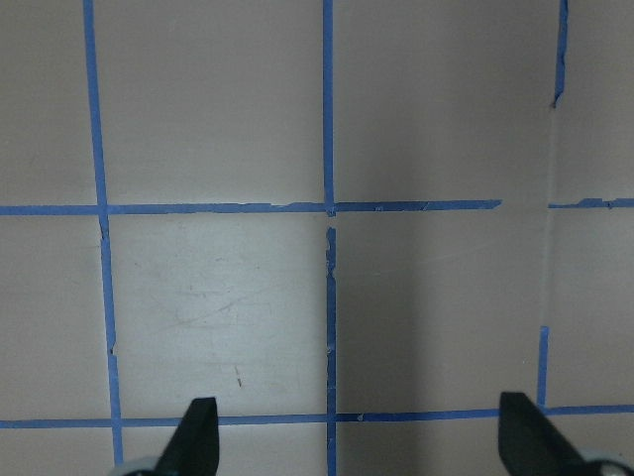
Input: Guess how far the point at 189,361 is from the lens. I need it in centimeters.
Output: about 51.1 cm
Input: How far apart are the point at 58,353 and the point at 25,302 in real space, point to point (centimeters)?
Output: about 6.6 cm
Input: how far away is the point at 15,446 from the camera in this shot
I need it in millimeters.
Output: about 516 mm
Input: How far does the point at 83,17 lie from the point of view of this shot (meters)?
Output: about 0.463 m
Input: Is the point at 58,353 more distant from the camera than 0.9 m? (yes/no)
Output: no
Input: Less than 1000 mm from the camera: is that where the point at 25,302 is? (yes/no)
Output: yes
